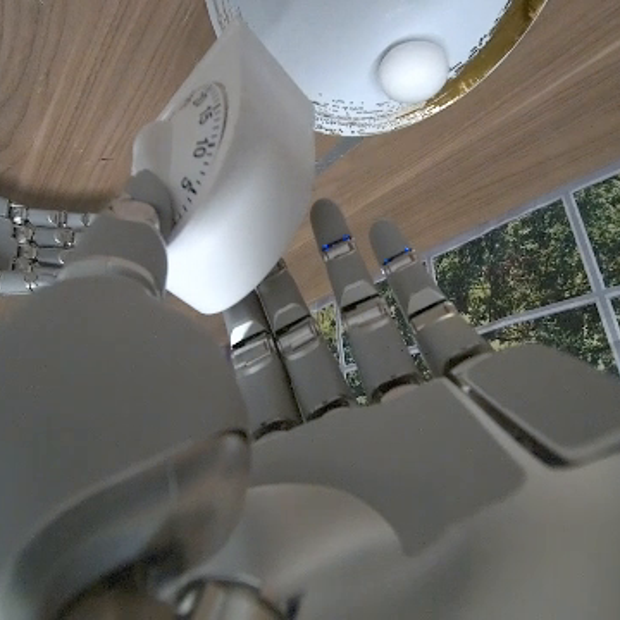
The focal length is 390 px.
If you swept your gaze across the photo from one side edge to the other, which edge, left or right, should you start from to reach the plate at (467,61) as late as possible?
left

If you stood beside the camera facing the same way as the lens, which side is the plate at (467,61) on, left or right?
right

